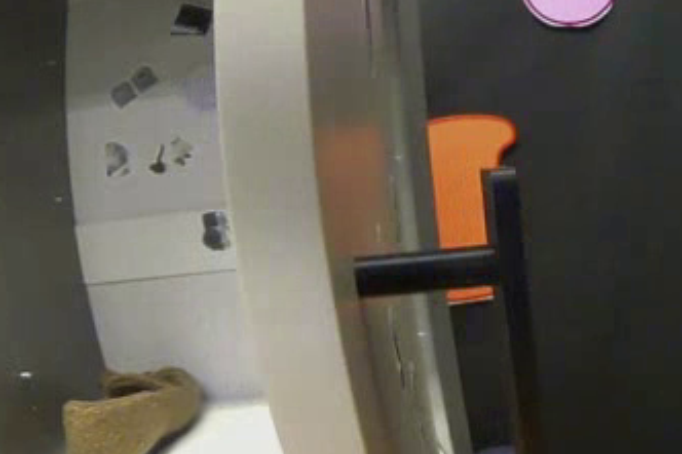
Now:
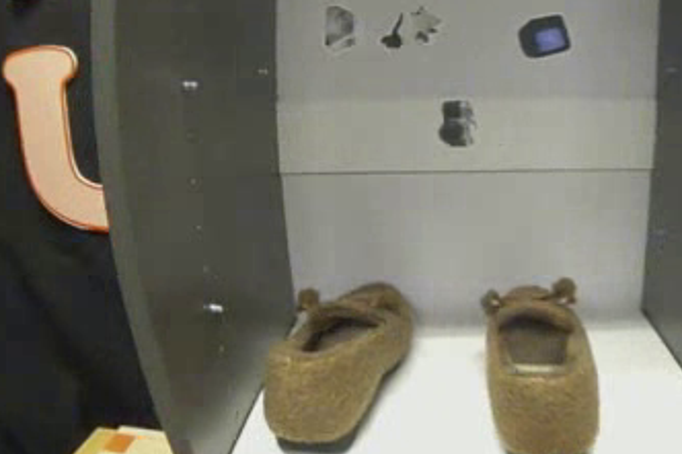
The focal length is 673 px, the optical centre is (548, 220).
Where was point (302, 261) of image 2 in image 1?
[112, 358]
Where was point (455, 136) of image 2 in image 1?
[215, 242]
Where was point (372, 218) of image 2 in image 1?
[161, 317]
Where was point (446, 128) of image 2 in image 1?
[208, 235]
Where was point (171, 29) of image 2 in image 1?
out of view
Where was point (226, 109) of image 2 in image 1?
[28, 226]
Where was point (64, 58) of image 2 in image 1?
out of view
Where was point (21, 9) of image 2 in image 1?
out of view
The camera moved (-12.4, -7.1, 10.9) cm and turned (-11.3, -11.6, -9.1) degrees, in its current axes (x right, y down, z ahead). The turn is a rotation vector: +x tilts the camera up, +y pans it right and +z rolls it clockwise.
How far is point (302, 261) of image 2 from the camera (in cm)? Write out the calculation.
Match in image 1: (112, 358)
Lens distortion: too large to triangulate
Depth ≈ 60.5 cm
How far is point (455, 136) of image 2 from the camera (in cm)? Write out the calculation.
Match in image 1: (215, 242)
Lens distortion: too large to triangulate
Depth ≈ 59.5 cm
